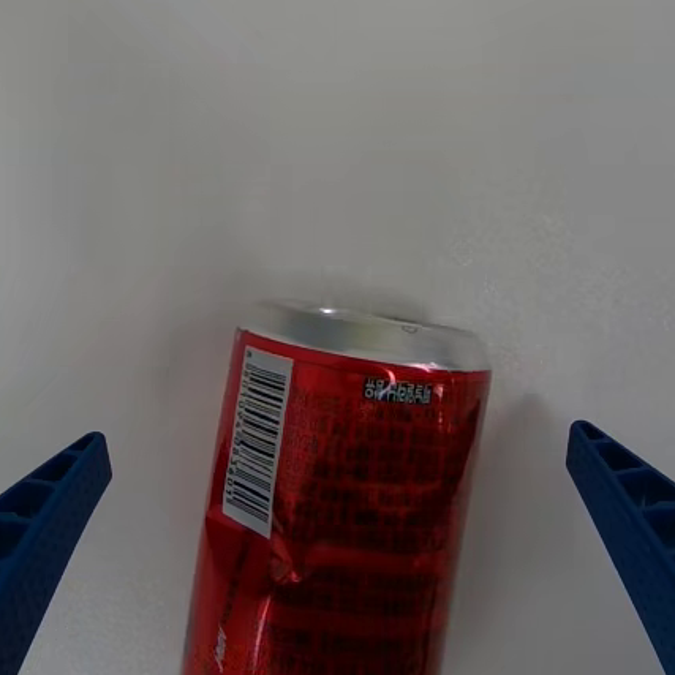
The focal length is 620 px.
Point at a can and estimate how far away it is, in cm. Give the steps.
Pixel: (334, 550)
Edge pixels: (202, 530), (453, 572)
Size in the image = √((453 - 202)² + (572 - 530)²) = 254 px
Real size ≈ 4.8 cm
Distance = focal length × real size / size in the image = 620 × 4.8 / 254 = 11.7 cm
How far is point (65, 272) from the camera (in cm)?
15.8
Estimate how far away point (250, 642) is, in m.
0.11
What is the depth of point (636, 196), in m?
0.15
